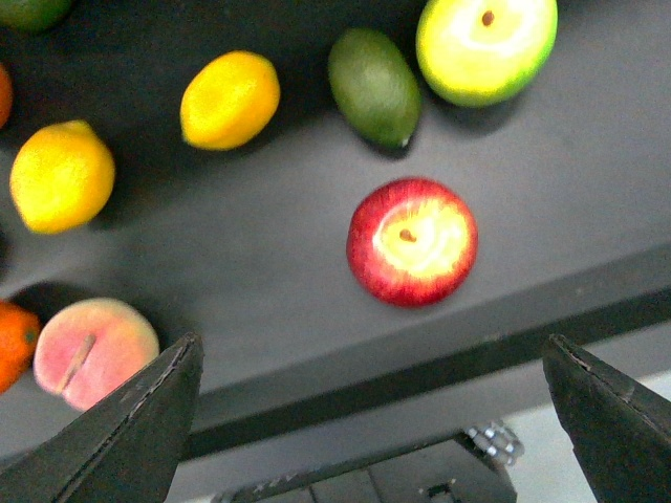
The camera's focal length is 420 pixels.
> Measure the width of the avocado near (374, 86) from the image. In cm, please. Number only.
5.5
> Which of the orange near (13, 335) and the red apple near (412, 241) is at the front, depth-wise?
red apple
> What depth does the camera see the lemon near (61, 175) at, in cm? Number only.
31.5
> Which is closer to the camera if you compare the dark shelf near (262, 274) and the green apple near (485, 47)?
green apple
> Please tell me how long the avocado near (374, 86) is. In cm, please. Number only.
8.7
